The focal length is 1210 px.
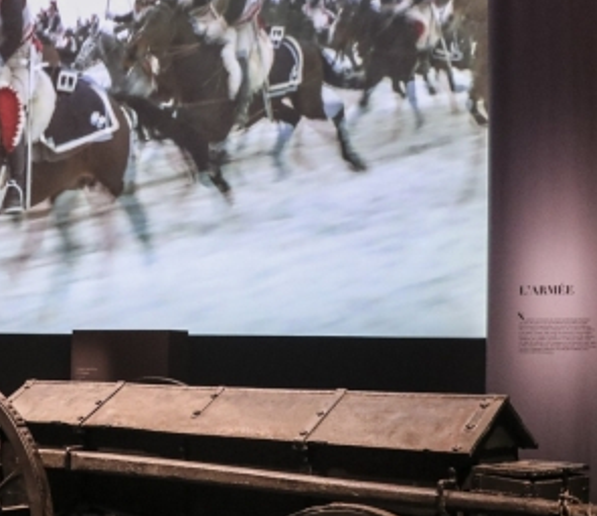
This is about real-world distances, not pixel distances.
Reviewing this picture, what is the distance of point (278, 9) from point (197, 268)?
1983 millimetres

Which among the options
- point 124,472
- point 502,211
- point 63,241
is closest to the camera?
point 124,472

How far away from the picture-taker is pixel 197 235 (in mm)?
9005

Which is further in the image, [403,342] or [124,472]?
[403,342]

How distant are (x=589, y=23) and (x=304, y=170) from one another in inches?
84.1

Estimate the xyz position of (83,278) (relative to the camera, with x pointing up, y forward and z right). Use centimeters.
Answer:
(-16, 951, -169)

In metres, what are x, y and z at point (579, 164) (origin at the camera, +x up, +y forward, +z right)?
(0.59, 7.86, 1.78)

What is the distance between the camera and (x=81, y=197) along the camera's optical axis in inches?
380

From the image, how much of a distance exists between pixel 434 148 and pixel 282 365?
73.5 inches

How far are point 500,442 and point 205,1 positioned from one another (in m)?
6.37

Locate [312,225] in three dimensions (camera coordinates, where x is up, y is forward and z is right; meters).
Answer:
(0.23, 8.58, 0.10)

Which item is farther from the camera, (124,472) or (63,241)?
(63,241)

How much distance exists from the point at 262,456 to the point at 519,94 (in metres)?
4.87

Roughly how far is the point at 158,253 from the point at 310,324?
139 centimetres

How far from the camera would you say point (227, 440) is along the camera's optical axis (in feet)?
12.8

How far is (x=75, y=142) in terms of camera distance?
977 cm

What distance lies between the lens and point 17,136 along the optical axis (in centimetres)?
1014

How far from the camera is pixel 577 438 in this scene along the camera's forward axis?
7644 millimetres

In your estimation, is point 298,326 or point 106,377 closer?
point 106,377

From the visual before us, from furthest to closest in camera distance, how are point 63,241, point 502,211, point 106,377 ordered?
1. point 63,241
2. point 502,211
3. point 106,377

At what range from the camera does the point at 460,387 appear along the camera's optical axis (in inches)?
323

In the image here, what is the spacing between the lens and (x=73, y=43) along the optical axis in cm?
993

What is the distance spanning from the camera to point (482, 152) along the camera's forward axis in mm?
8210
